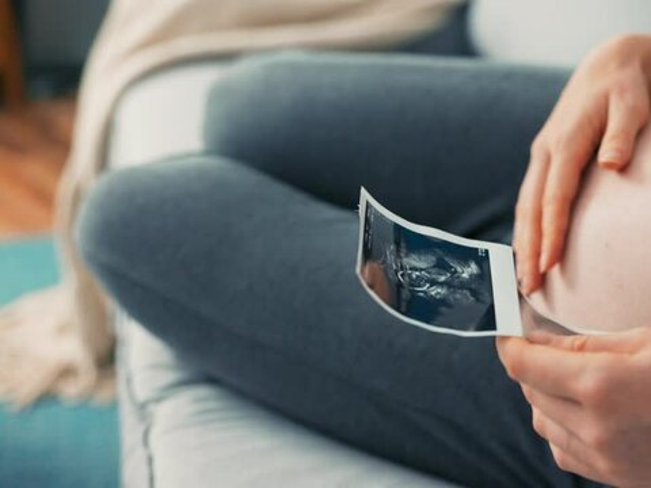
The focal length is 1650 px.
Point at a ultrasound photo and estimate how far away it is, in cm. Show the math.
Location: (437, 275)
Edges: (361, 237), (520, 317)
Size in pixels = √((520 − 361)² + (317 − 237)²) = 178 px
True size ≈ 8.5 cm
Depth = focal length × true size ÷ size in pixels = 1650 × 8.5 ÷ 178 = 78.8 cm
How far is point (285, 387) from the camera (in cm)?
91.3
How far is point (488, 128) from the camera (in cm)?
101.7
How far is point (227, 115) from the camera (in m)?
1.070
